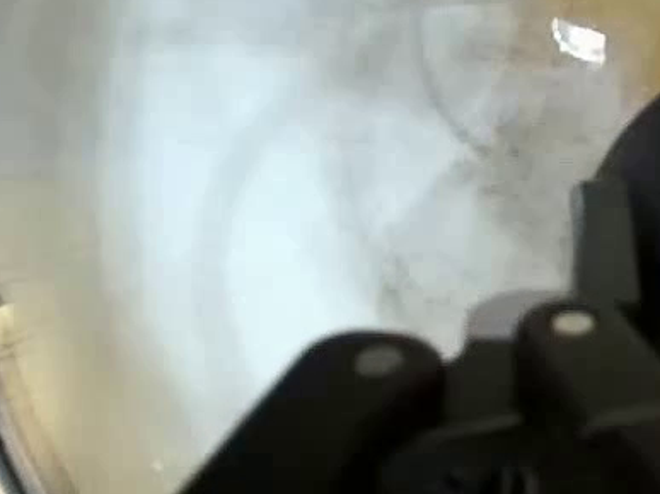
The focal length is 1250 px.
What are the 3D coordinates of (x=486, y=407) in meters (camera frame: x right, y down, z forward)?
(0.015, 0.015, 0.121)

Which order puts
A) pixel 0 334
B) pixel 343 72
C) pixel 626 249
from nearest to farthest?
1. pixel 626 249
2. pixel 0 334
3. pixel 343 72

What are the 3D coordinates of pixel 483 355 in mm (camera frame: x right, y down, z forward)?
(16, 11, 129)

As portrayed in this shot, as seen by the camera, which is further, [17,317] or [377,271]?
[377,271]

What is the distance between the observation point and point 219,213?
28.0 cm

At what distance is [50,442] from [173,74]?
7.7 centimetres

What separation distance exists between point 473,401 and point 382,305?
158 mm

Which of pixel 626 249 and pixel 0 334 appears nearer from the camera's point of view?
pixel 626 249

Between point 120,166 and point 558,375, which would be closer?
point 558,375

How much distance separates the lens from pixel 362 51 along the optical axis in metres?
0.27

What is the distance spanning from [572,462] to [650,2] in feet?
0.54

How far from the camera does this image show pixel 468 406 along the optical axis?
4.77 inches

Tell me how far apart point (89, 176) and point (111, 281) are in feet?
0.07

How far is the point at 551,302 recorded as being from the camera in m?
0.13

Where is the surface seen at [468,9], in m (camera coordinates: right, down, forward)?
(0.028, -0.049, 0.257)

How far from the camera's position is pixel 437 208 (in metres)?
0.27

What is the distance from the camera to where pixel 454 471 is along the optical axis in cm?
11.7

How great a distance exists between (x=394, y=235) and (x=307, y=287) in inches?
0.89

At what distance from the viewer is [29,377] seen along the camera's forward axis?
0.815 ft

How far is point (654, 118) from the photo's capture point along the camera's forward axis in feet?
0.54

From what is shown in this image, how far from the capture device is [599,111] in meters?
0.26

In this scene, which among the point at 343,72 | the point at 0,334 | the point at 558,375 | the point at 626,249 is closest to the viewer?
the point at 558,375

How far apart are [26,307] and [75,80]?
0.155ft
